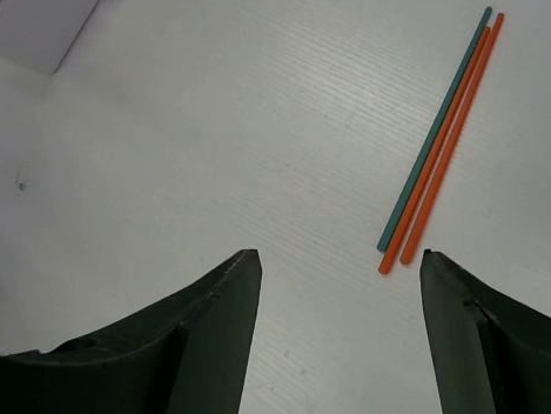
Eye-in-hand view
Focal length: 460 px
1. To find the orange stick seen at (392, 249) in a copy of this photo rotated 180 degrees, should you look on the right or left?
Left
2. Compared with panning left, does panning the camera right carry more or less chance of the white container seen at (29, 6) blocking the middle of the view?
Less
